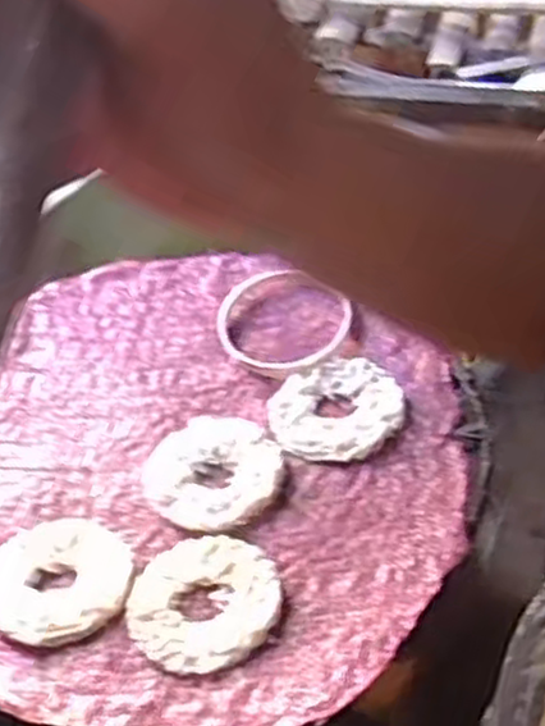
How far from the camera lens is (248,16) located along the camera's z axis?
206 mm

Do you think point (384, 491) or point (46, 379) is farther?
point (46, 379)

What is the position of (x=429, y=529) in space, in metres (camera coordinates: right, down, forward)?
(0.087, 0.093, 0.513)

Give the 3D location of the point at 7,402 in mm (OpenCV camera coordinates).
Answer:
(-178, 27, 629)

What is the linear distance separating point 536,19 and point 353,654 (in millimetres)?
782

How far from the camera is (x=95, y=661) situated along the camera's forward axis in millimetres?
496

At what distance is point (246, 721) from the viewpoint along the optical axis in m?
0.46

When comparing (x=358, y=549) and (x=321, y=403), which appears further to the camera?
(x=321, y=403)

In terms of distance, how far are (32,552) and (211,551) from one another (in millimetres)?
109

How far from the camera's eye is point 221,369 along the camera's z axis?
2.048 feet

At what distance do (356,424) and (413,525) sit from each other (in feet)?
0.25

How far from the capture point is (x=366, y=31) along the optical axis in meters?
1.04

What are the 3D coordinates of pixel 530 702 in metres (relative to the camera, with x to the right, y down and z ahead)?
(0.096, 0.126, 0.341)

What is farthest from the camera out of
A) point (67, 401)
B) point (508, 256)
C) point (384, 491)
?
point (67, 401)

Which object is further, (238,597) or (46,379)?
(46,379)

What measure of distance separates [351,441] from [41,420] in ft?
0.69

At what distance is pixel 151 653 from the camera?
492 millimetres

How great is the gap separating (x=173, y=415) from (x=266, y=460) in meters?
0.08

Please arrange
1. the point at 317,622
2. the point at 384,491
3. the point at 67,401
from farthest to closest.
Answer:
the point at 67,401, the point at 384,491, the point at 317,622

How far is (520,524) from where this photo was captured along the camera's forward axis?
71.3 centimetres

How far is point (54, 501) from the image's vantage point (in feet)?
1.88

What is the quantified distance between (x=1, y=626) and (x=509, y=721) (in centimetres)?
29.0

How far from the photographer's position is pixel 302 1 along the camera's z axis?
1058 millimetres
